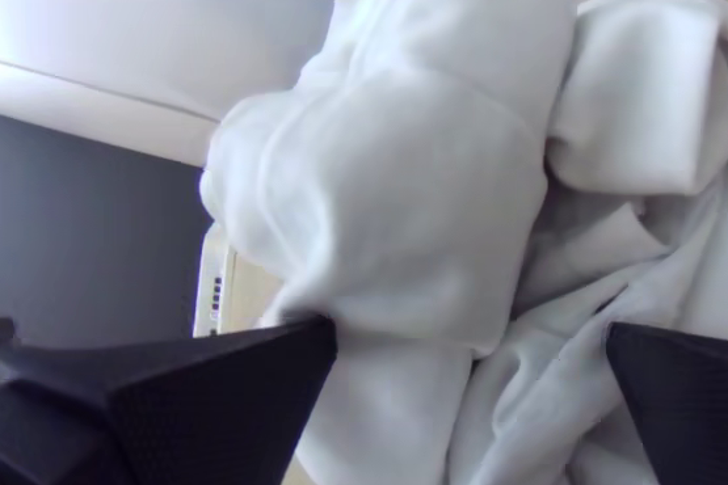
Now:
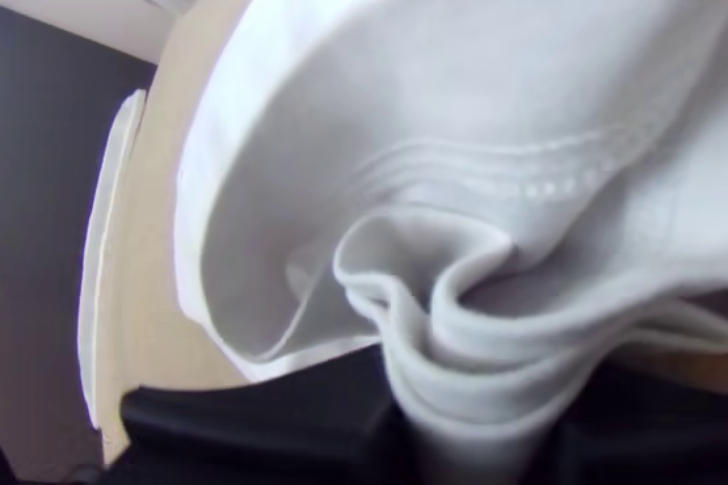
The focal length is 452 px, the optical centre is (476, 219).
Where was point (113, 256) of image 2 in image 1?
hidden
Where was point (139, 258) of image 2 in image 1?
hidden
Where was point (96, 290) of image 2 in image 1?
hidden
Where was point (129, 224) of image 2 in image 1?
hidden
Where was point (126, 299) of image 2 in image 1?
hidden
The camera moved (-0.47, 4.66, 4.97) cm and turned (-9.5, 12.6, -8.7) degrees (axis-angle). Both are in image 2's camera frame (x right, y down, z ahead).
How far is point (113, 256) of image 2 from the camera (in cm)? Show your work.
Match in image 1: hidden, so can't triangulate
Depth ≈ 38.2 cm
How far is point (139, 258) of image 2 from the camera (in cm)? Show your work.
Match in image 1: hidden, so can't triangulate
Depth ≈ 30.2 cm
